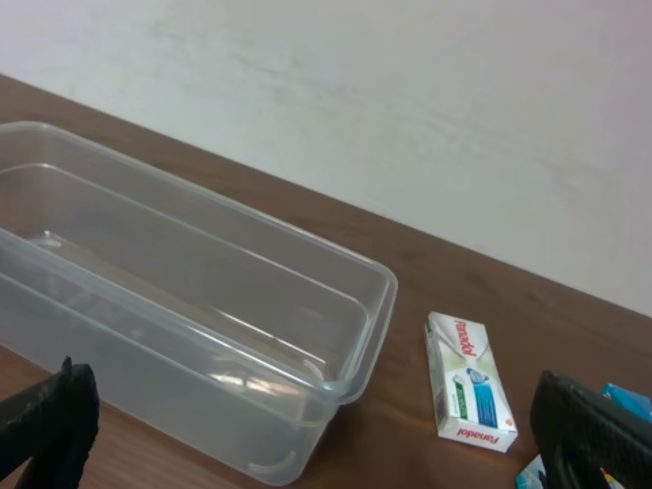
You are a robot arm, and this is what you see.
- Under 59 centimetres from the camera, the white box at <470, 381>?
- Yes.
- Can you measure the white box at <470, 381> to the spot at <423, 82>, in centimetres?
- Roughly 34.9 centimetres.
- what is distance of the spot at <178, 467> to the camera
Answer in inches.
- 9.7 inches, roughly.
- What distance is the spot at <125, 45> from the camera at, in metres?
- That's 0.593 metres.
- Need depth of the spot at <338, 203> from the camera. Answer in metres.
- I'd say 0.617 metres.
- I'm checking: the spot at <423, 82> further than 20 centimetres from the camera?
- Yes.
